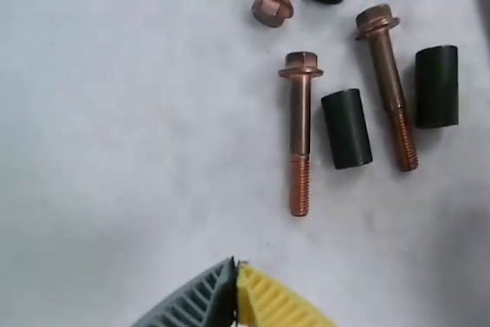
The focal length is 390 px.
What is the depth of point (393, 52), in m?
0.188
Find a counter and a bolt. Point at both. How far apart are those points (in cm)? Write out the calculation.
Counter: pixel (99, 130), depth ≈ 20.2 cm
Bolt: pixel (299, 130), depth ≈ 18.5 cm
Offset in the image plane ≈ 10.1 cm
Depth offset = 20.2 - 18.5 = 1.7 cm
Total distance = √(offset in the image plane² + depth offset²) = √(10.1² + 1.7²) = 10.2 cm
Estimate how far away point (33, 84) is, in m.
0.202
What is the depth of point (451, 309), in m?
0.198
